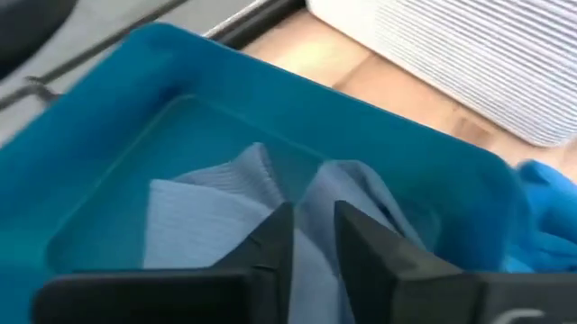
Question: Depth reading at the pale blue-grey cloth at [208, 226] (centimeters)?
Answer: About 18.4 cm

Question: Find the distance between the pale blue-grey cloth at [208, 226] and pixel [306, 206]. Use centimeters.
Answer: About 6.6 cm

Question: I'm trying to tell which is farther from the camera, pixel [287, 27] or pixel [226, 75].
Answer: Pixel [287, 27]

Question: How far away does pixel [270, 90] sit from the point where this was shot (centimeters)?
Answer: About 20.3 cm

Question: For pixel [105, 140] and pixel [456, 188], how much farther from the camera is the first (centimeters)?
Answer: About 3.9 cm

